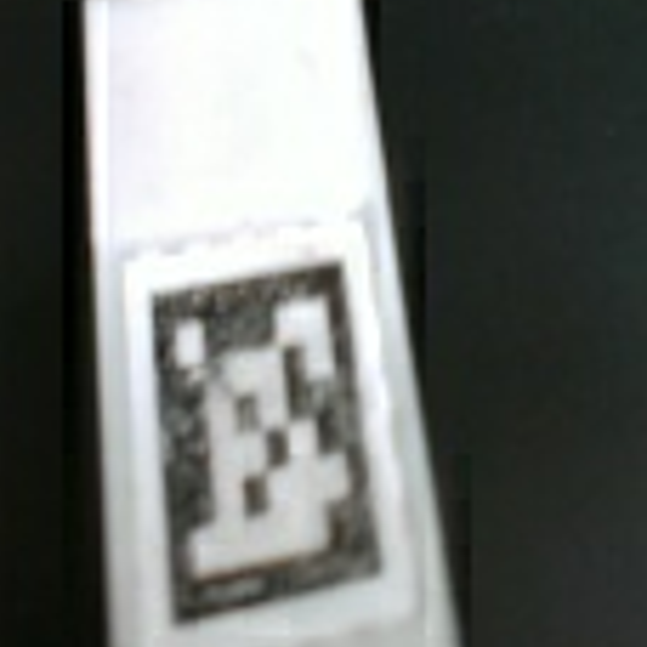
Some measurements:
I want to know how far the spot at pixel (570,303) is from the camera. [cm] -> 12.9 centimeters
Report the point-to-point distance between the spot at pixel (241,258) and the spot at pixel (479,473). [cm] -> 4.2 centimeters
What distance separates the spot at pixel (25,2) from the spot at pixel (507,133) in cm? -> 7.4 centimeters
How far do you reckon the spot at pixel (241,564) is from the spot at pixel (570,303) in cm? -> 6.4 centimeters
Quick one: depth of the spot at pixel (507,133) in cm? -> 13.7 centimeters
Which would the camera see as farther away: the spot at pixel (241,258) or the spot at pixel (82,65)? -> the spot at pixel (82,65)
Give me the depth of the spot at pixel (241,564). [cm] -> 8.4 centimeters
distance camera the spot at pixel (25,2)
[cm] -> 13.6 centimeters
